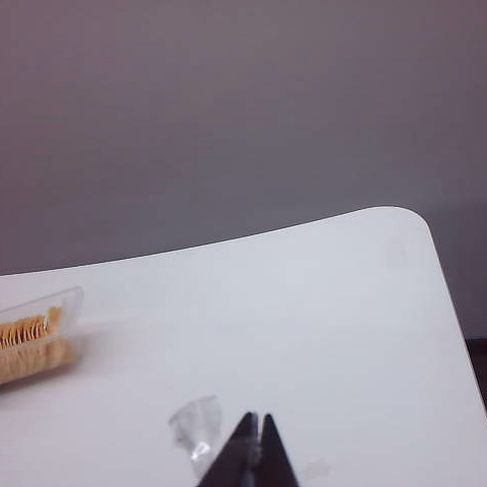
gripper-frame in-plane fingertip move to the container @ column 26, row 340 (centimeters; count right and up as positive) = -21.1, -17.5
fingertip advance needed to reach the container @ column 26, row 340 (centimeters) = 20.4
